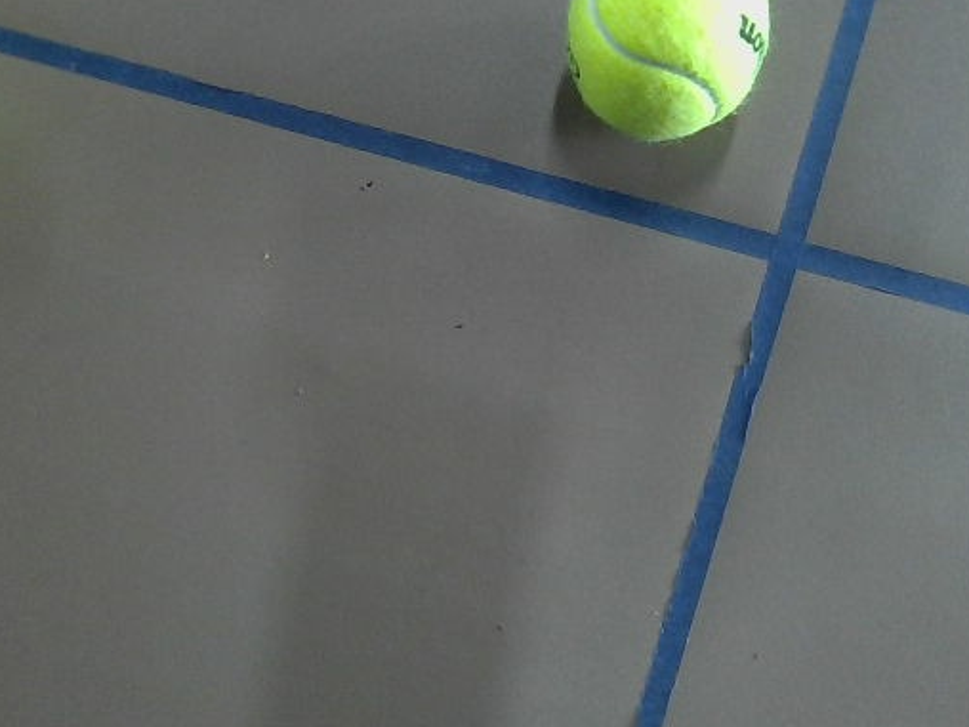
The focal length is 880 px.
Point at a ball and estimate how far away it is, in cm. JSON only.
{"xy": [670, 4], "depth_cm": 26.4}
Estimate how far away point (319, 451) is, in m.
0.342
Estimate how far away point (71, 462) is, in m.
0.352
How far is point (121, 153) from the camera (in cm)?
35.1
